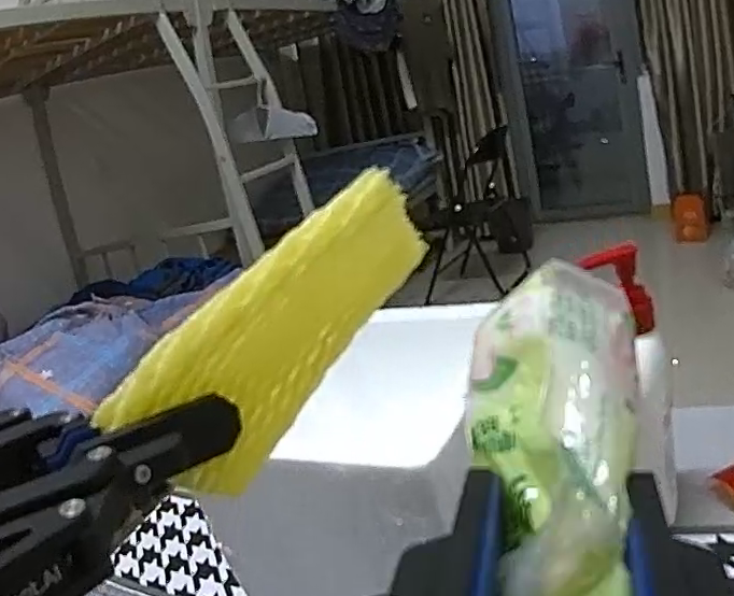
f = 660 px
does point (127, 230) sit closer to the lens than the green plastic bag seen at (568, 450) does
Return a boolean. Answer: False
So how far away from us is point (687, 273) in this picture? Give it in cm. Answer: 272.3
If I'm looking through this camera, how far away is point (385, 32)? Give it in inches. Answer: 116.8
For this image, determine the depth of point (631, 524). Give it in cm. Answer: 9.1
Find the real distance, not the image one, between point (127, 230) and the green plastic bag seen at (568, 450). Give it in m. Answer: 3.078
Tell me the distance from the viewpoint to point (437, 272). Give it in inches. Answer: 132.9
